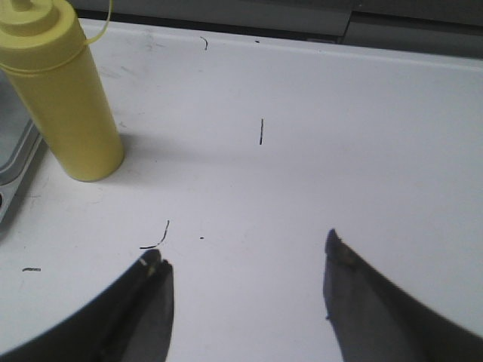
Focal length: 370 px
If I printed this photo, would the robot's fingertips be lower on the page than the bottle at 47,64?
Yes
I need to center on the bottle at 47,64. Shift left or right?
Left
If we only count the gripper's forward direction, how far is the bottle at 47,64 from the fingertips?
16.4 cm
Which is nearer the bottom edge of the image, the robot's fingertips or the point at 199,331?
The point at 199,331
